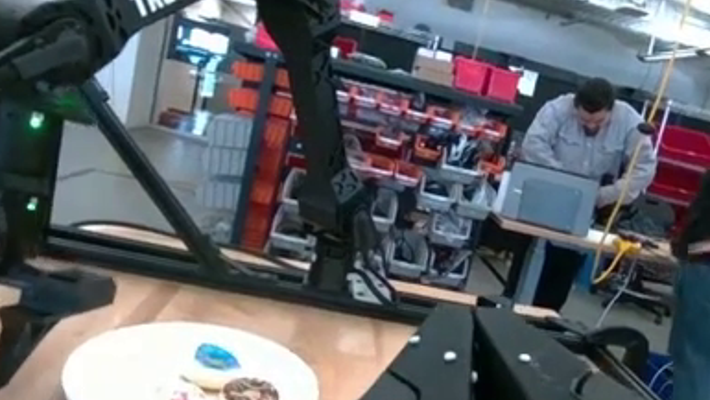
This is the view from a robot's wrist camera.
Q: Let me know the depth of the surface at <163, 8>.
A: 48.2 centimeters
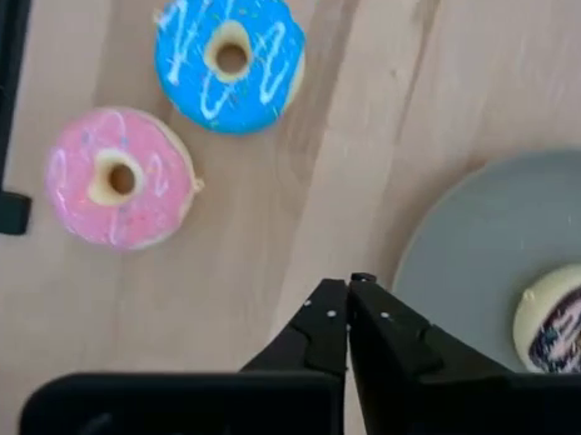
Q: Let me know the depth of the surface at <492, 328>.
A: 26.6 centimeters
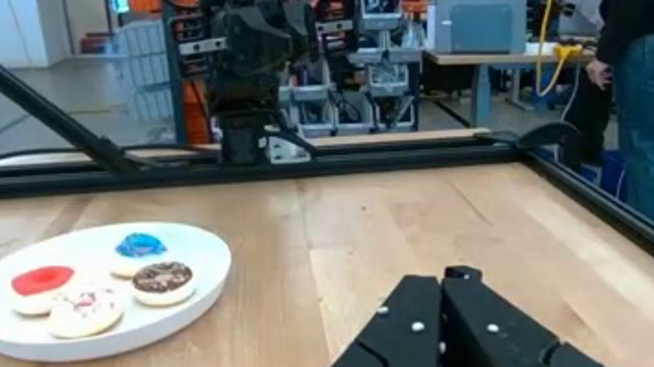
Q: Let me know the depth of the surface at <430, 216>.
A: 60.5 centimeters
